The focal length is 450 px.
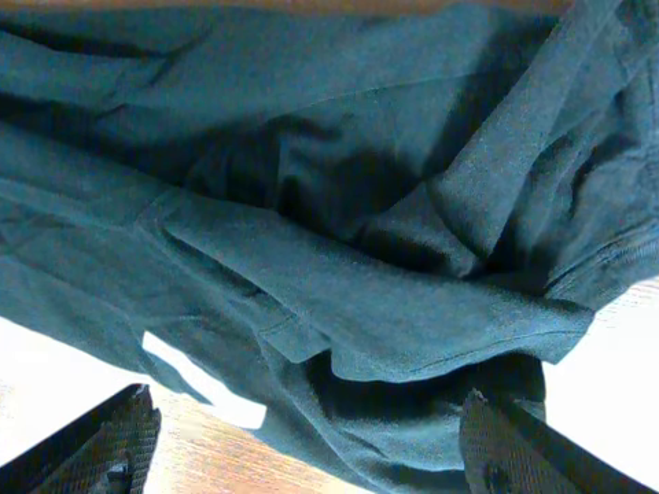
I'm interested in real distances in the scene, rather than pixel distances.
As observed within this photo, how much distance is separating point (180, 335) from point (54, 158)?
4.45 inches

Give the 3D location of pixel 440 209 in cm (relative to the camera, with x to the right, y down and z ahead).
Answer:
(4.6, -1.6, 19.0)

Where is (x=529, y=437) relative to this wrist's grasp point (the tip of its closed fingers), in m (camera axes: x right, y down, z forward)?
(0.036, -0.005, -0.024)

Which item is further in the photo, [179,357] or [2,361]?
[2,361]

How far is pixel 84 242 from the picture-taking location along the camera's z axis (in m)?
0.245

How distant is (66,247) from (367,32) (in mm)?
199

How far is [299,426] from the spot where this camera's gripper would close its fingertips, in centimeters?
15.6

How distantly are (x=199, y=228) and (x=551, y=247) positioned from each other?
163 millimetres

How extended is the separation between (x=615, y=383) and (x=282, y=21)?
244 mm

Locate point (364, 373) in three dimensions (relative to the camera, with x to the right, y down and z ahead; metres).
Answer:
(0.015, 0.055, 0.195)

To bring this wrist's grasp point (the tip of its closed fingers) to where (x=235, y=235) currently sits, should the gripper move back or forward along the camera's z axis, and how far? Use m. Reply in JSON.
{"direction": "forward", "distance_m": 0.090}

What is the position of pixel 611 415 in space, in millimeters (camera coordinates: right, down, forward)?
(147, 88, 238)

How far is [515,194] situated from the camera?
180 millimetres

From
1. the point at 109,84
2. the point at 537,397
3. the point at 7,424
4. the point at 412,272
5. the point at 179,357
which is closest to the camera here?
the point at 412,272

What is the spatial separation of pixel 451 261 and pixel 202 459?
8.51 inches

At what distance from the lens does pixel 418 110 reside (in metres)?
0.199

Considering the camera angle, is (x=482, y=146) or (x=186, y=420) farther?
(x=186, y=420)

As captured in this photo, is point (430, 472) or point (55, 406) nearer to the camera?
point (430, 472)

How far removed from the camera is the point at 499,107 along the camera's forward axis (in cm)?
17.3

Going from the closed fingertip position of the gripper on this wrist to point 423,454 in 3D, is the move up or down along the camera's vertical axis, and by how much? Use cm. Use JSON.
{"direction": "down", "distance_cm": 6.1}

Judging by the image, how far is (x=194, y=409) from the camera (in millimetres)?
278

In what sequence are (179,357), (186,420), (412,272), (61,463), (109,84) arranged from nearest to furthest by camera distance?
(61,463), (412,272), (109,84), (179,357), (186,420)

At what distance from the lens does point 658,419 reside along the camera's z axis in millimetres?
234

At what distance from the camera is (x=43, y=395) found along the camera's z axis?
0.295 metres

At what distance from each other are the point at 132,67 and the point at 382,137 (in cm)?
12.9

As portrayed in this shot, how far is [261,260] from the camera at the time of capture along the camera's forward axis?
180mm

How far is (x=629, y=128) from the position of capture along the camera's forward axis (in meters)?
0.197
